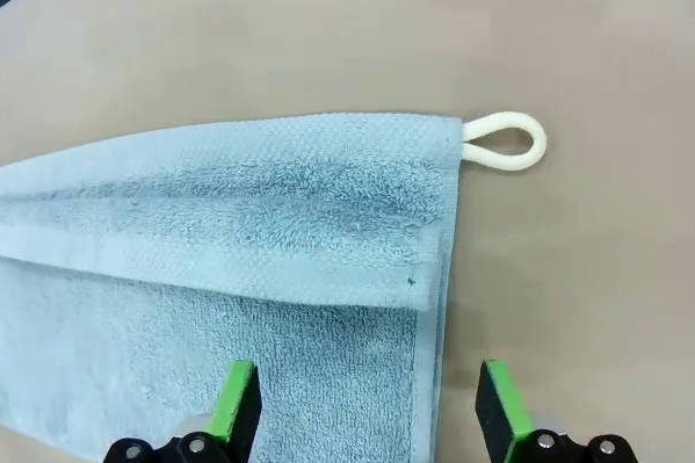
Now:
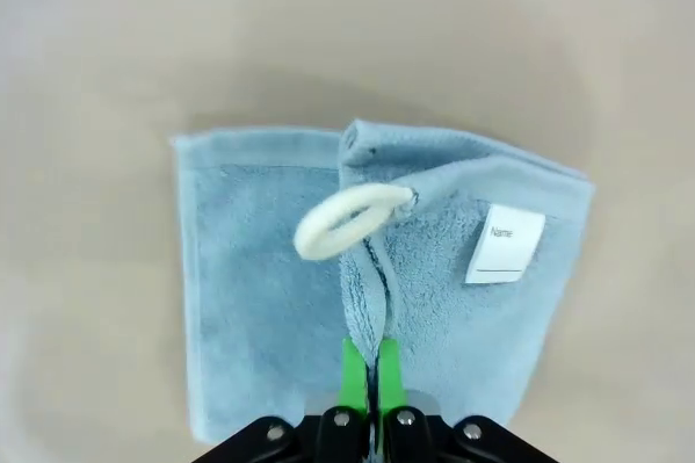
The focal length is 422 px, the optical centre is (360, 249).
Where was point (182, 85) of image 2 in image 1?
[10, 136]
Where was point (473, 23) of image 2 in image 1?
[195, 38]
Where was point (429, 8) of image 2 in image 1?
[155, 35]
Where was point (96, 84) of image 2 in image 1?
out of view
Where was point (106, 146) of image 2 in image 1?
out of view
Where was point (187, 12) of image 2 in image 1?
[18, 77]
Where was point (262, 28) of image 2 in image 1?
[48, 85]
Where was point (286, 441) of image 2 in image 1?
on the gripper
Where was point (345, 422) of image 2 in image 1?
on the gripper
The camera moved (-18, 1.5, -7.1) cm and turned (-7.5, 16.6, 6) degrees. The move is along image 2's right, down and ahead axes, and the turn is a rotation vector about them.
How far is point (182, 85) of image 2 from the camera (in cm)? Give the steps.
In image 1: (10, 136)
Lens distortion: too large to triangulate
Depth by eye ≈ 17.9 cm
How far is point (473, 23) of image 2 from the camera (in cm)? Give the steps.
In image 1: (195, 38)
Lens distortion: too large to triangulate
Depth by eye ≈ 18.8 cm
